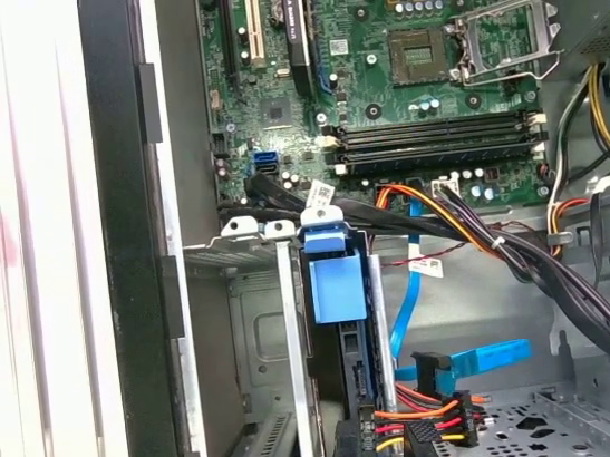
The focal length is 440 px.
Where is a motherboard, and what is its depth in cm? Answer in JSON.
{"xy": [424, 67], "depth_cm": 32.5}
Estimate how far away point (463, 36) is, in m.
0.323
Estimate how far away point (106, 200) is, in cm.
16.4
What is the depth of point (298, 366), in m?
0.184
